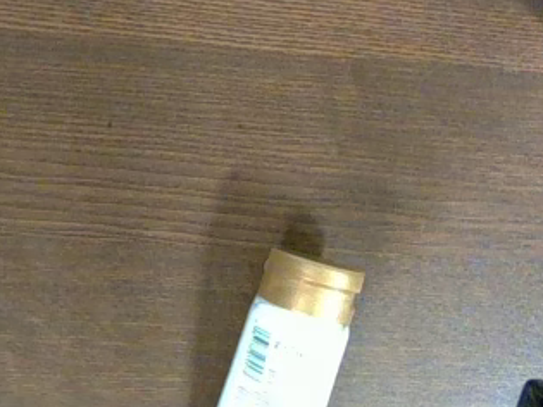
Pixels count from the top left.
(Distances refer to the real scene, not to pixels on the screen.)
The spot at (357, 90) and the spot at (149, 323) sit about 16.8 cm from each other.
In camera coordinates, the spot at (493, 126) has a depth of 32.9 cm.
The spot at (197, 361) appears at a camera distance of 29.9 cm.
